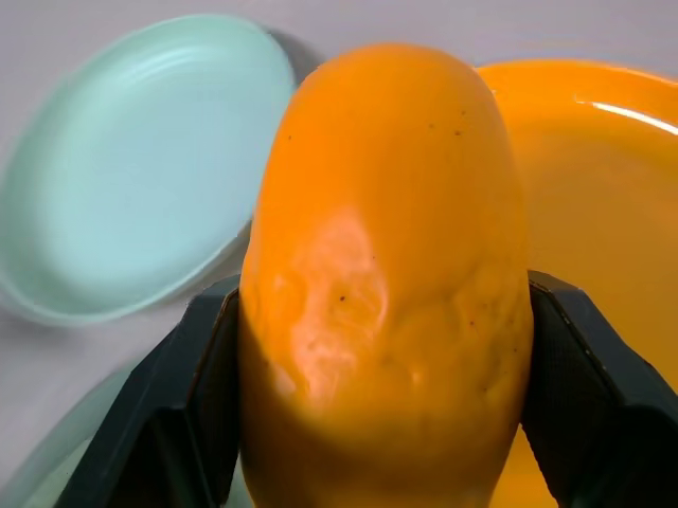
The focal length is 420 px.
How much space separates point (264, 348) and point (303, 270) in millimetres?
14

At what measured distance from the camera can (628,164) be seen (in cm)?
16.8

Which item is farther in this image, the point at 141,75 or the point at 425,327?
the point at 141,75

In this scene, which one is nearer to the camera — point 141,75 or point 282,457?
point 282,457

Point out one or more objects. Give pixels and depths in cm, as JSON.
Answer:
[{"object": "mango", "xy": [387, 286], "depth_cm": 6.1}]

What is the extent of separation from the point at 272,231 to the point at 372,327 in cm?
2.3

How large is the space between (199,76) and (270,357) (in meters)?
0.245

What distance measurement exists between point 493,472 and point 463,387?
0.020 metres

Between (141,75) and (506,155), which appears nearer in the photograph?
(506,155)

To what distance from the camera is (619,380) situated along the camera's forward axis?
0.059m

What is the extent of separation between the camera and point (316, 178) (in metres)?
0.067

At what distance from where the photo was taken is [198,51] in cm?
26.0

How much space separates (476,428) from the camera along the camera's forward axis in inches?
2.48

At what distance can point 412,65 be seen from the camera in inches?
2.88

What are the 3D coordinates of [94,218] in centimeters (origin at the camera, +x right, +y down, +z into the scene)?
(-14.1, -2.1, 24.6)

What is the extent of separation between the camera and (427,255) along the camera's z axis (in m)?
0.062

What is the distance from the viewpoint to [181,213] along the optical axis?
22.7 centimetres

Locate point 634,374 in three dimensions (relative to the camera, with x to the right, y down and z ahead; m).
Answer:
(0.044, 0.018, 0.060)
